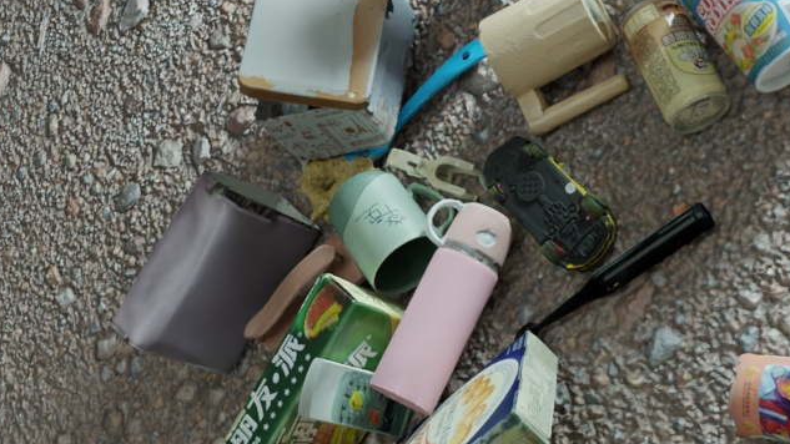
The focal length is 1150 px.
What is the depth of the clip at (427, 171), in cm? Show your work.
Edge pixels: (386, 157), (478, 179)
Real size across the view ≈ 9.6 cm
Size in the image = √((478 - 386)² + (179 - 157)²) = 95 px
Depth = focal length · real size / size in the image = 1150 · 9.6 / 95 = 116.2 cm
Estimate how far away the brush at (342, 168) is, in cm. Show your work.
Edge pixels: (476, 39), (311, 206)
Real size across the view ≈ 24.4 cm
Size in the image = √((476 - 311)² + (206 - 39)²) = 235 px
Depth = focal length · real size / size in the image = 1150 · 24.4 / 235 = 119.4 cm
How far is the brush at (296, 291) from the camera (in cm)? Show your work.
Edge pixels: (244, 336), (352, 258)
Real size across the view ≈ 13.8 cm
Size in the image = √((352 - 244)² + (336 - 258)²) = 133 px
Depth = focal length · real size / size in the image = 1150 · 13.8 / 133 = 119.3 cm
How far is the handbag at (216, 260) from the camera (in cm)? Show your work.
Edge pixels: (271, 191), (166, 357)
Real size across the view ≈ 20.9 cm
Size in the image = √((271 - 166)² + (357 - 191)²) = 196 px
Depth = focal length · real size / size in the image = 1150 · 20.9 / 196 = 122.6 cm
